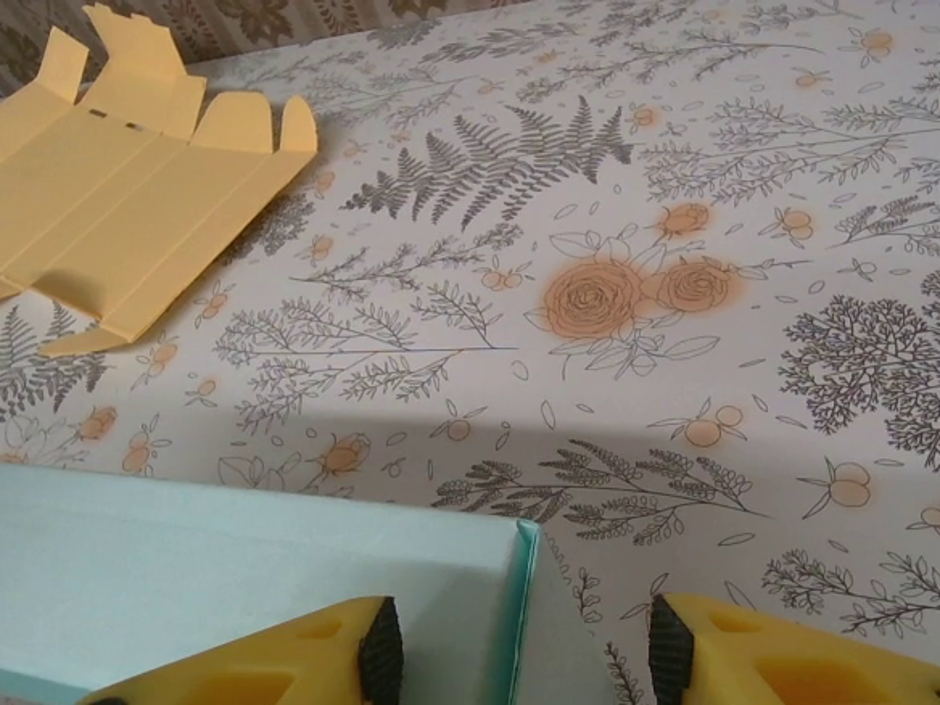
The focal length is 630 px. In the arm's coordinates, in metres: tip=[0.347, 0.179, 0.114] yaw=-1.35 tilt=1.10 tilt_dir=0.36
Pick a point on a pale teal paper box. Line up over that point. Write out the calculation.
Pale teal paper box: at (131, 575)
Spot straight below the gripper: (536, 634)
Offset right in the picture ≈ -0.074 m
Offset up in the picture ≈ 0.014 m
Picture right, in the arm's axes = (cos(yaw), sin(yaw)) = (cos(-1.35), sin(-1.35)) = (0.219, -0.976)
Picture up, in the arm's axes = (-sin(yaw), cos(yaw)) = (0.976, 0.219)
Move = offset right × picture right + offset up × picture up = -0.074 × (0.219, -0.976) + 0.014 × (0.976, 0.219) = (-0.003, 0.075) m
Target = tip + move = (0.347, 0.179) + (-0.003, 0.075) = (0.344, 0.254) m
Length of the move = √((-0.003)² + 0.075²) = 0.075 m
Lined up to begin with (within 0.02 m)? 0.075 ≥ 0.02, so no
